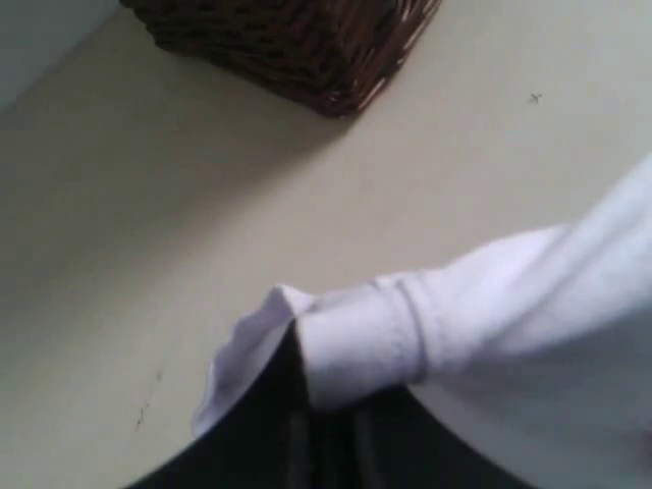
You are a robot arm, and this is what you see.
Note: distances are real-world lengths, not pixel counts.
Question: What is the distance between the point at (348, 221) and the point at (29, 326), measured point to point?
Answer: approximately 250 millimeters

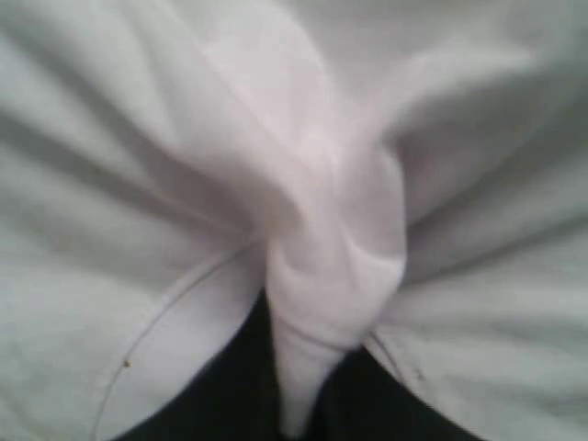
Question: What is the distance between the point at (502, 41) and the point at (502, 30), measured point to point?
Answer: approximately 2 millimeters

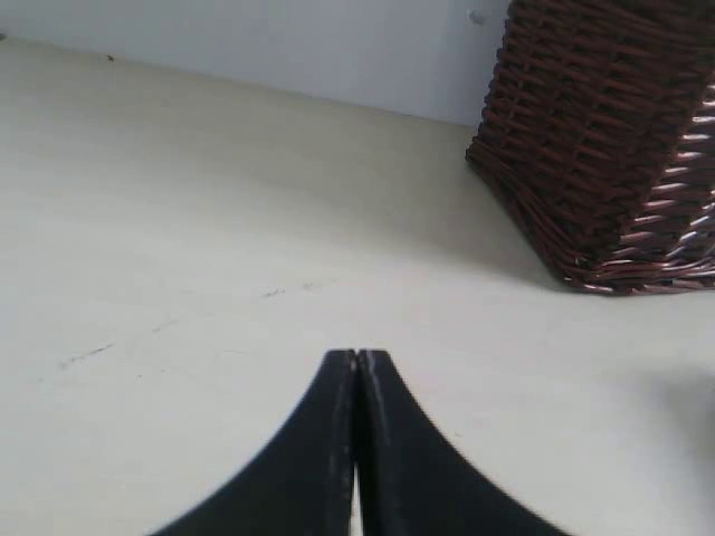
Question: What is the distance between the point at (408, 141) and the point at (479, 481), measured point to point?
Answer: approximately 559 millimeters

